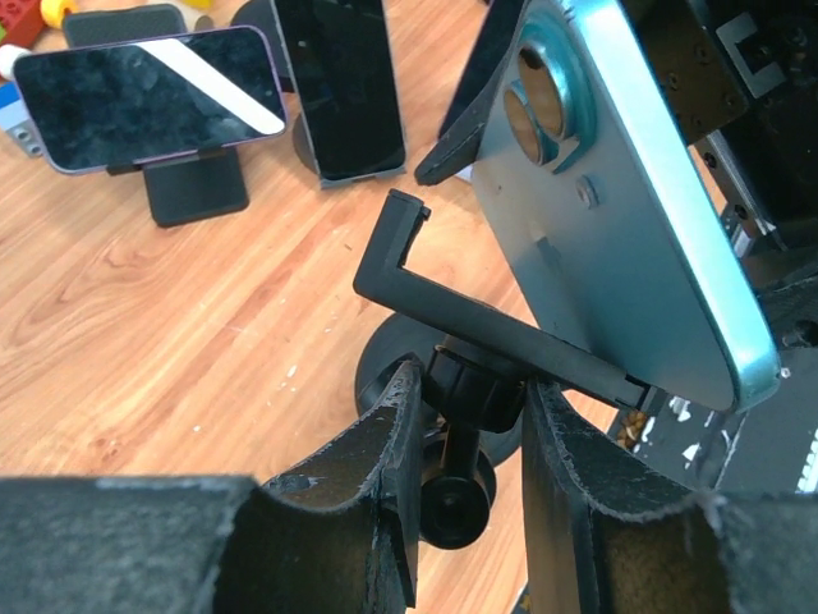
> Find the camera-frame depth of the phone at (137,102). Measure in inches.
13.6
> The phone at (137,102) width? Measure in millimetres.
73
